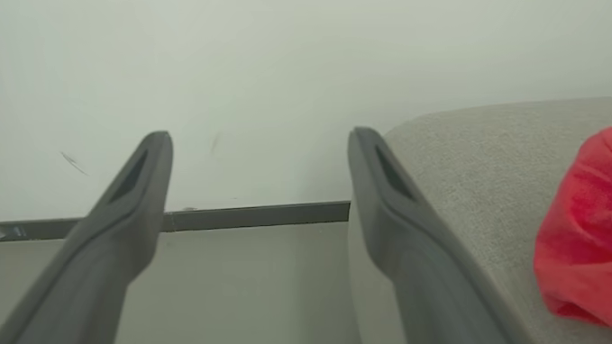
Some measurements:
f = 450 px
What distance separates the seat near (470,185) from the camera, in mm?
~385 mm
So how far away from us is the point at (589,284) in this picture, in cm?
~24.3 cm
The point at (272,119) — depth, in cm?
~72.1 cm
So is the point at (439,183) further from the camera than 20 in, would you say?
nope
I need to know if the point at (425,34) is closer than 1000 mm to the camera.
yep
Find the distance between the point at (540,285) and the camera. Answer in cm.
~27.9 cm
